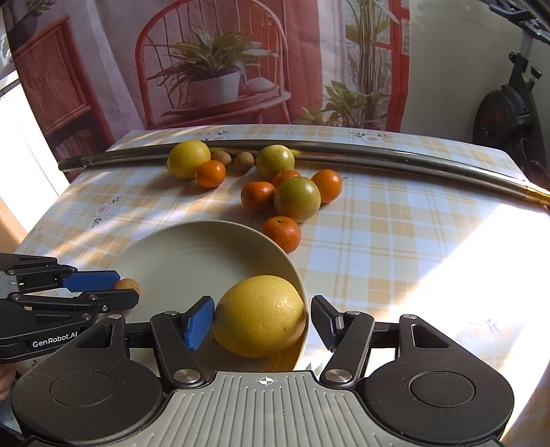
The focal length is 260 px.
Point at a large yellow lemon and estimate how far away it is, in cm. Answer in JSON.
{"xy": [259, 315], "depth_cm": 12.7}
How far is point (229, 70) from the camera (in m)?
0.57
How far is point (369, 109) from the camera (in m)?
0.77
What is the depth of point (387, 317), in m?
0.18
